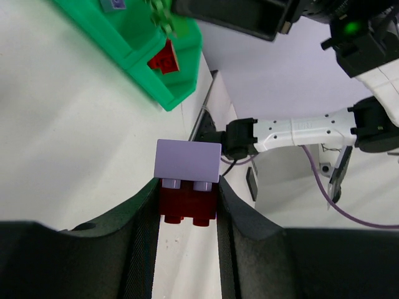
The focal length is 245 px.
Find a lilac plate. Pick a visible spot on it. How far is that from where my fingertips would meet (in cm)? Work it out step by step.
Where the fingertips would meet: at (189, 180), depth ≈ 14.9 cm
Lilac plate: at (187, 160), depth ≈ 11.5 cm
Forward = object depth - fingertip depth = 11.5 - 14.9 = -3.4 cm
Right of the fingertips ≈ 0.1 cm
Down from the fingertips ≈ -1.3 cm
Distance = √(forward² + right² + down²) = √((-3.4)² + 0.1² + (-1.3)²) = 3.6 cm
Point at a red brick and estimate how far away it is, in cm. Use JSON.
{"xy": [187, 209], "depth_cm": 12.1}
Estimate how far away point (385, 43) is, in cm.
24.5
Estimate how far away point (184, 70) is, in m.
0.479
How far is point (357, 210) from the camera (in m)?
1.205
